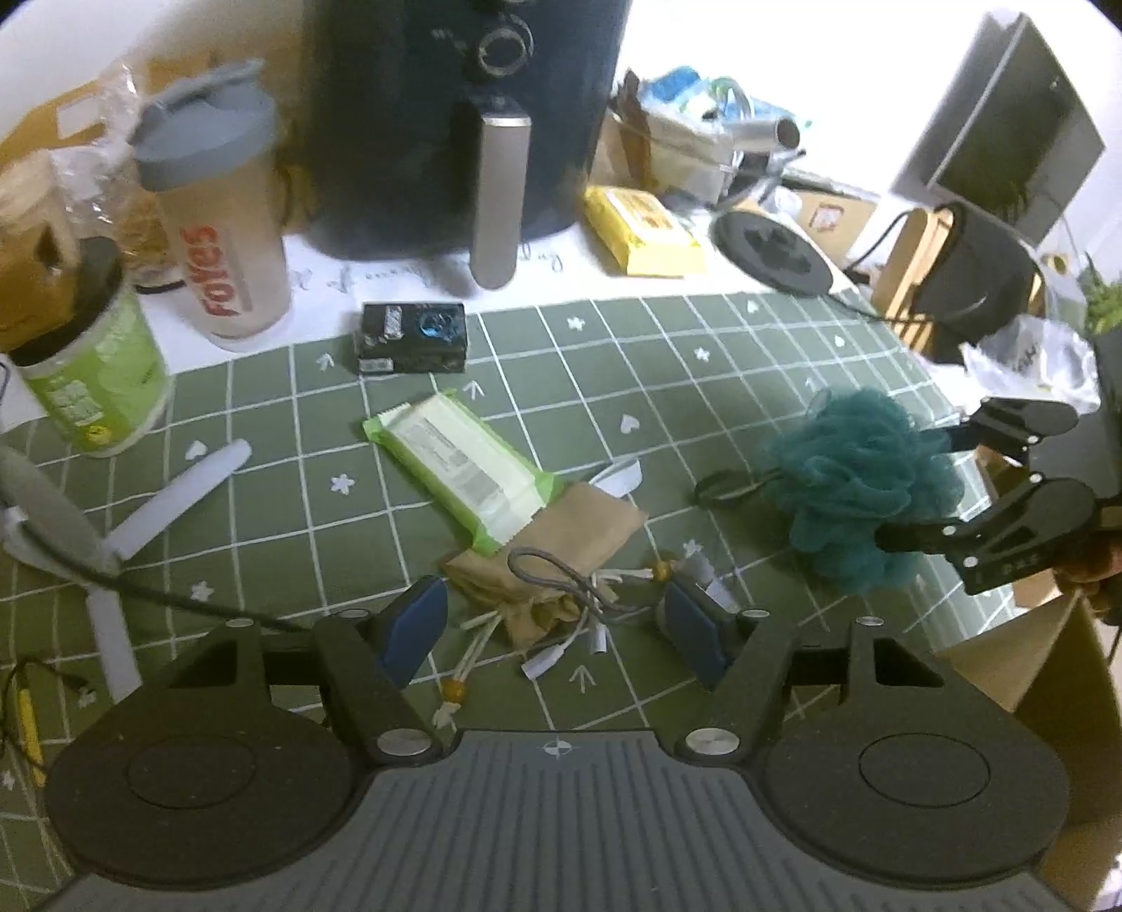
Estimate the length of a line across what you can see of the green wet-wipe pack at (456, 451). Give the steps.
True span ≈ 10.1 cm
Opposite edges: (411, 403), (526, 525)
Span in pixels = √((526 − 411)² + (525 − 403)²) = 168 px
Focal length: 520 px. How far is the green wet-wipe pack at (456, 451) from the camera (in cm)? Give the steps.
Distance from the camera = focal length × true span ÷ span in pixels = 520 × 10.1 ÷ 168 = 31.3 cm
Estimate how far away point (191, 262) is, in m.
0.24
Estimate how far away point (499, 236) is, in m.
0.33
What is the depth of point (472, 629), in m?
0.27
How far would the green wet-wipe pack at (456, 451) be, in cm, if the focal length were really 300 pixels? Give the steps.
Distance from the camera = focal length × true span ÷ span in pixels = 300 × 10.1 ÷ 168 = 18.0 cm
